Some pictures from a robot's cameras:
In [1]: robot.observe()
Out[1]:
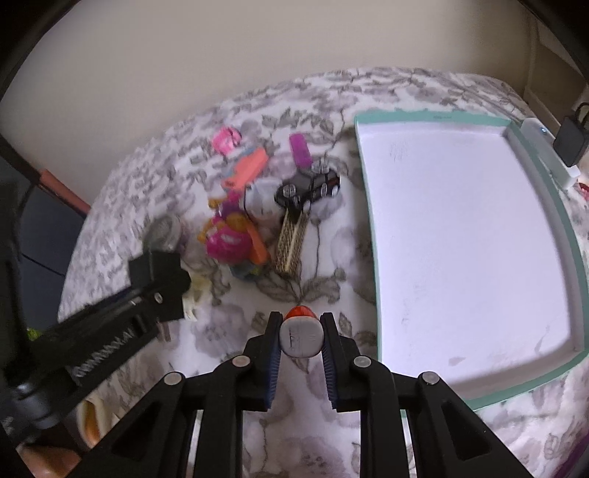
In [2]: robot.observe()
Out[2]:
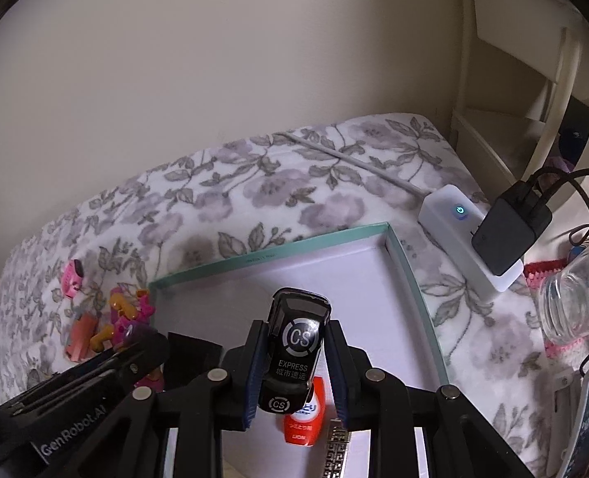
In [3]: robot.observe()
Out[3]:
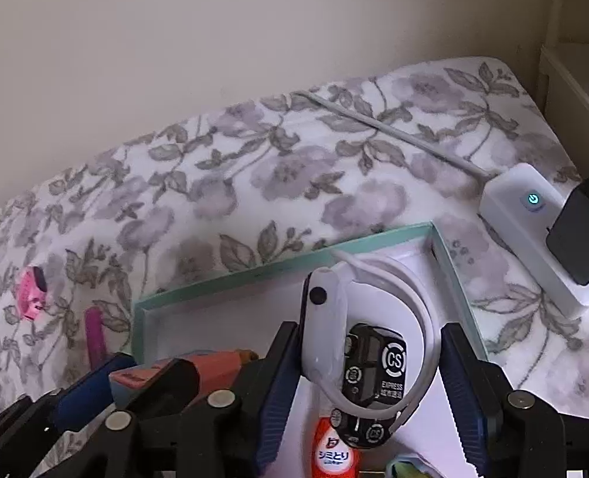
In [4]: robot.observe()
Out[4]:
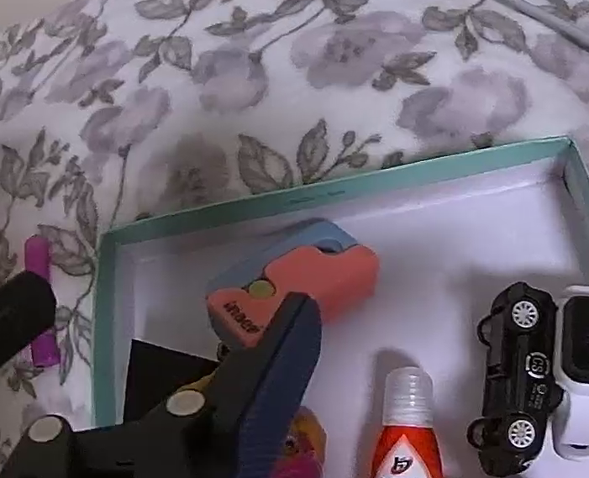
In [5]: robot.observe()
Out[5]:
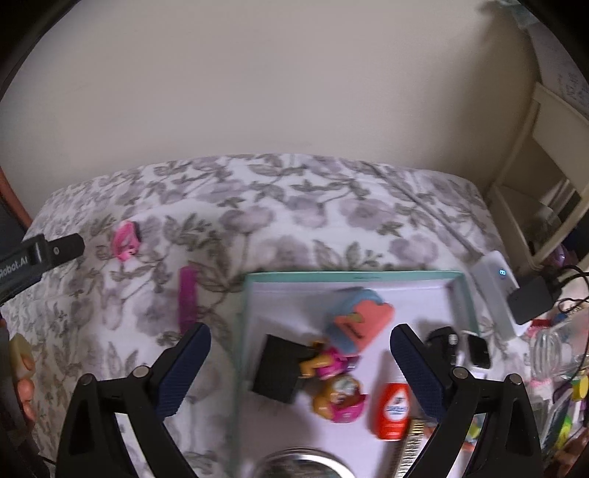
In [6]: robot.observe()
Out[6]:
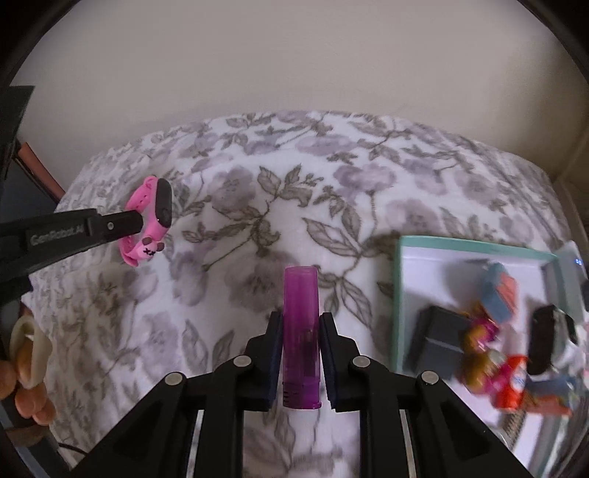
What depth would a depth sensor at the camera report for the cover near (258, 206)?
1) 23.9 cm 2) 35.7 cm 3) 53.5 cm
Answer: 1) 23.9 cm
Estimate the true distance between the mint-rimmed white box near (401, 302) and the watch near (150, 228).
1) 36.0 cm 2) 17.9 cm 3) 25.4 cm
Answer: 2) 17.9 cm
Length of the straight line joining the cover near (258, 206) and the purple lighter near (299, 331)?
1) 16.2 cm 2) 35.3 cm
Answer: 1) 16.2 cm
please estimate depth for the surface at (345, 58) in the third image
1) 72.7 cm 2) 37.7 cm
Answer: 2) 37.7 cm
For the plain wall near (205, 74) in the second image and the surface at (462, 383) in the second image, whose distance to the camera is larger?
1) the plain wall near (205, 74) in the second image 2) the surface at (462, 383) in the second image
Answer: 1) the plain wall near (205, 74) in the second image
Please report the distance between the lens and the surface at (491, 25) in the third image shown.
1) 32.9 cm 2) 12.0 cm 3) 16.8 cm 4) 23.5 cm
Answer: 1) 32.9 cm
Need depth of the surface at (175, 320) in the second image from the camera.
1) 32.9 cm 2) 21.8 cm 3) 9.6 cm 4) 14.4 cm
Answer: 2) 21.8 cm
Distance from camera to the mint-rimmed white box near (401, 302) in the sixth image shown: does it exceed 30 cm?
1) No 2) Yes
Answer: 1) No
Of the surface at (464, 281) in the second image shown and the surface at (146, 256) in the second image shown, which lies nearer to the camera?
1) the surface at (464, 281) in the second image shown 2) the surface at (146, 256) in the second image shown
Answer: 1) the surface at (464, 281) in the second image shown
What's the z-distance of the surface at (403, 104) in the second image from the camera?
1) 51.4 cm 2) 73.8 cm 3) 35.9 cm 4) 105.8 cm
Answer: 3) 35.9 cm
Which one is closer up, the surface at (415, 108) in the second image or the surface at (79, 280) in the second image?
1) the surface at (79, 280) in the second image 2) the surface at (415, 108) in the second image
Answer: 1) the surface at (79, 280) in the second image
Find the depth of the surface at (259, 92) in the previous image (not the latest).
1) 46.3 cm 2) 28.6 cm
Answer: 2) 28.6 cm
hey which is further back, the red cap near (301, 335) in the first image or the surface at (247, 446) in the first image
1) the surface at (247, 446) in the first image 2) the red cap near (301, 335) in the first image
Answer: 1) the surface at (247, 446) in the first image
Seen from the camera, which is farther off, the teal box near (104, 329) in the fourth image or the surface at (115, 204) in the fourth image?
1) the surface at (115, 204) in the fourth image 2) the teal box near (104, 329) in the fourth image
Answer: 1) the surface at (115, 204) in the fourth image
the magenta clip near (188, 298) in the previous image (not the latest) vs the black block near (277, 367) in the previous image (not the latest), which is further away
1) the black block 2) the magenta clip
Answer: 2) the magenta clip
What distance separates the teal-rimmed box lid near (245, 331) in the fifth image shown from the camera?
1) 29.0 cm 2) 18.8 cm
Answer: 2) 18.8 cm
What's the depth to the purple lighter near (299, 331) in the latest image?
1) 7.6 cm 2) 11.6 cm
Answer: 2) 11.6 cm
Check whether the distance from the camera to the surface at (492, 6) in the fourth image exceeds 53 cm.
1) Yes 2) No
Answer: 2) No
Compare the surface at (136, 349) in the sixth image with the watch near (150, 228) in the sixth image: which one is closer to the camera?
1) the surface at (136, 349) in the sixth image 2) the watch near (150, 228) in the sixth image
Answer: 2) the watch near (150, 228) in the sixth image
